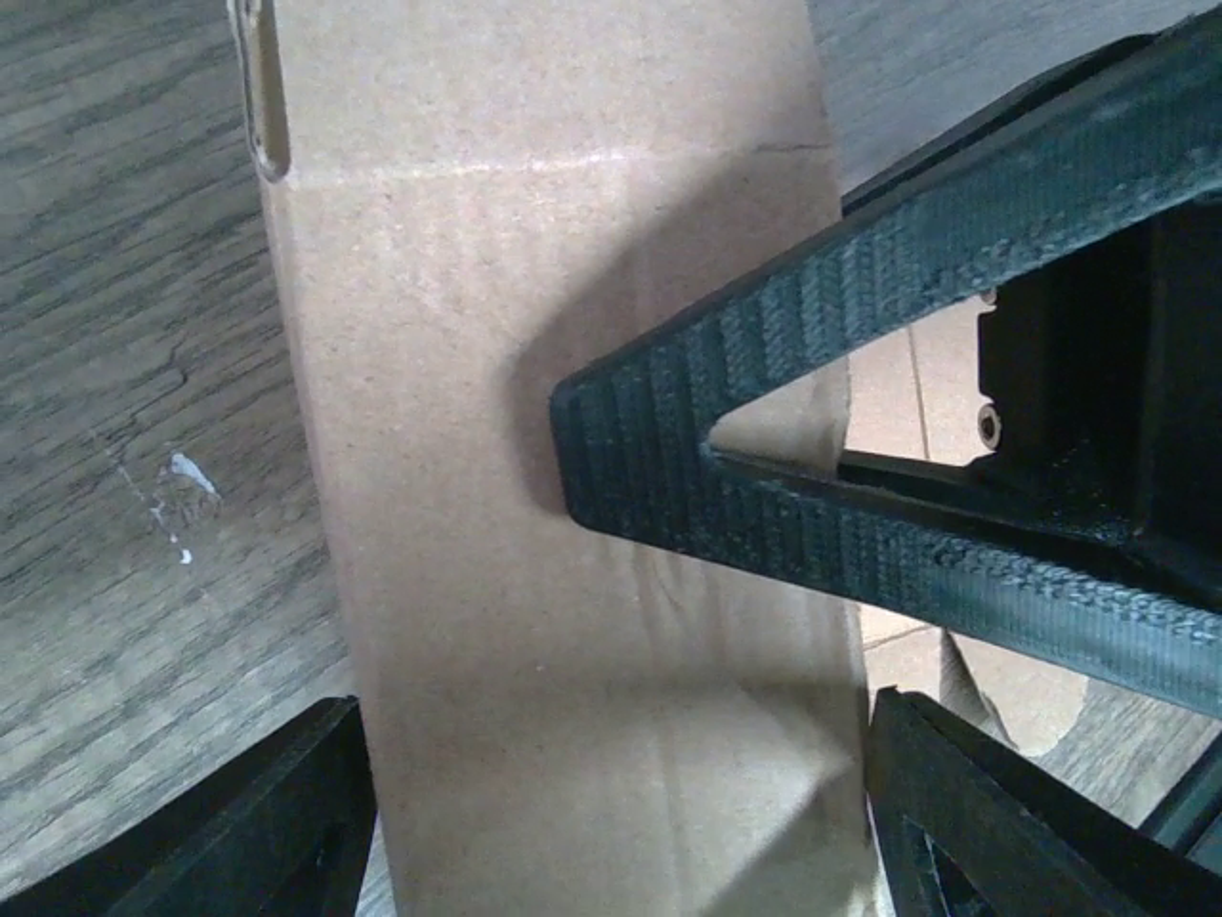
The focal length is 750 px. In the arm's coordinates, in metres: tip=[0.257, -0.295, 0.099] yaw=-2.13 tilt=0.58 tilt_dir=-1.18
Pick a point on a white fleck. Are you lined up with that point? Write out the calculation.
White fleck: at (180, 463)
Spot straight below the gripper: (623, 737)
Offset right in the image ≈ -0.065 m
Offset up in the image ≈ 0.038 m
Image right, in the arm's axes = (cos(yaw), sin(yaw)) = (cos(-2.13), sin(-2.13)) = (-0.531, -0.848)
Image up, in the arm's axes = (-sin(yaw), cos(yaw)) = (0.848, -0.531)
Move = offset right × image right + offset up × image up = -0.065 × (-0.531, -0.848) + 0.038 × (0.848, -0.531) = (0.067, 0.035) m
Target = tip + move = (0.257, -0.295) + (0.067, 0.035) = (0.324, -0.260) m
Length of the move = √(0.067² + 0.035²) = 0.076 m
Lined up (within 0.02 m)? 0.076 ≥ 0.02, so no
